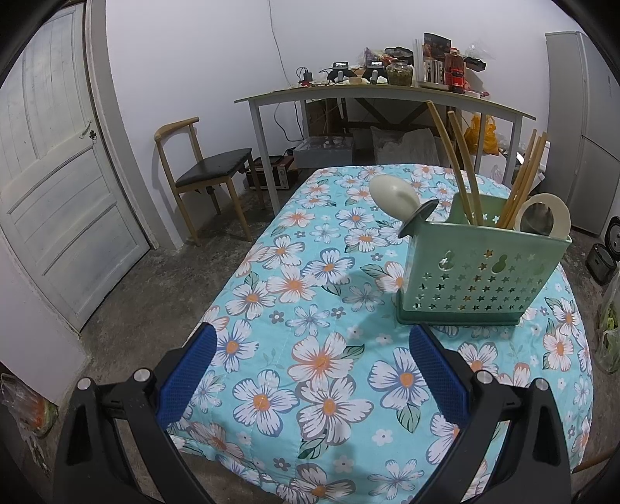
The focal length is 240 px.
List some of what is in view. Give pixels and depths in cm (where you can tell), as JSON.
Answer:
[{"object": "white door", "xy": [50, 175]}, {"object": "white spoon", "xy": [391, 194], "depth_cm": 21.5}, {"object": "green perforated utensil holder", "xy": [481, 271], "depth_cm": 18.6}, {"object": "wooden chair", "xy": [202, 171], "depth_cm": 107.7}, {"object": "flowered tablecloth", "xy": [329, 349], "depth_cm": 24.6}, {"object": "grey desk", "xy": [388, 93], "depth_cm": 65.9}]

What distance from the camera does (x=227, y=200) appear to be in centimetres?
162.6

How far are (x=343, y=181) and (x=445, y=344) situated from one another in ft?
1.420

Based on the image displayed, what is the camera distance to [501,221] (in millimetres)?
167

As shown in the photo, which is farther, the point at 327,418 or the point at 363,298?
the point at 363,298

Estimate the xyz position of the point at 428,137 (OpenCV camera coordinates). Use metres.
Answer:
(0.698, -0.725, 1.142)

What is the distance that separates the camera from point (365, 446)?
161 millimetres

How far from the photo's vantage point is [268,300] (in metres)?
0.303

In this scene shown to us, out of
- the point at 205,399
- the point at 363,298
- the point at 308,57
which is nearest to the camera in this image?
the point at 205,399

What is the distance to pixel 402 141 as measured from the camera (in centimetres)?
116.4

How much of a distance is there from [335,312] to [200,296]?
91.4cm

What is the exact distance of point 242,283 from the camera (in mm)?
337

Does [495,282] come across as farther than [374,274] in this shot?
No

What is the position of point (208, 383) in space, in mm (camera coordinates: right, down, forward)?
(-113, 137, 224)

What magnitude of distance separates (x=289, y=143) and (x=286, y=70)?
30.94 inches

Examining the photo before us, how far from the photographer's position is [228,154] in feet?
4.068

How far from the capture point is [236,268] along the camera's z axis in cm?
112.9

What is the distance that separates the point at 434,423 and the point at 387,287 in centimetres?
18.1
